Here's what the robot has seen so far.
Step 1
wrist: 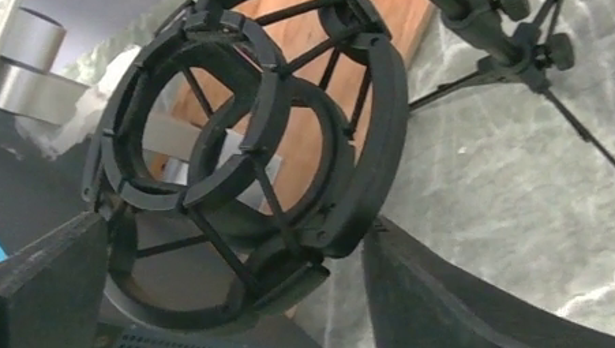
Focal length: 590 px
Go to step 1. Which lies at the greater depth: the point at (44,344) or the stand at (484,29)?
the stand at (484,29)
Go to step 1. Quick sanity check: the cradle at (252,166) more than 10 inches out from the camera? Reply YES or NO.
NO
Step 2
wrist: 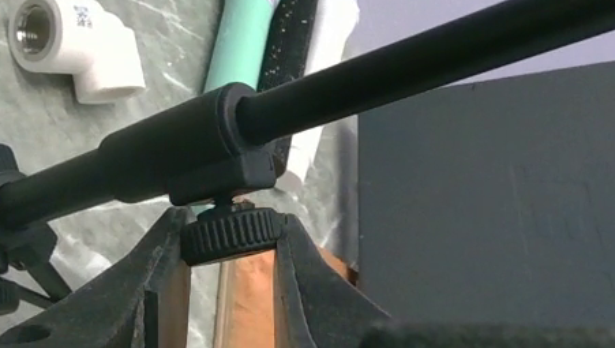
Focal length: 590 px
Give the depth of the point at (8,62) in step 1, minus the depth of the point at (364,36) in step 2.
-12.6 inches
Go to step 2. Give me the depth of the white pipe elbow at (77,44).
about 9.9 inches
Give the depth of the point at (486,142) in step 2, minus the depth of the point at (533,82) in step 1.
5.1 inches
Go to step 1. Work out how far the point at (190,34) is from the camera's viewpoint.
about 6.6 inches
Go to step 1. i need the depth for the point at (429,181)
about 17.7 inches
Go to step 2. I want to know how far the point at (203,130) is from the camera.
about 4.9 inches
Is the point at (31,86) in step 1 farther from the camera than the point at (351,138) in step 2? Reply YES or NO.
NO
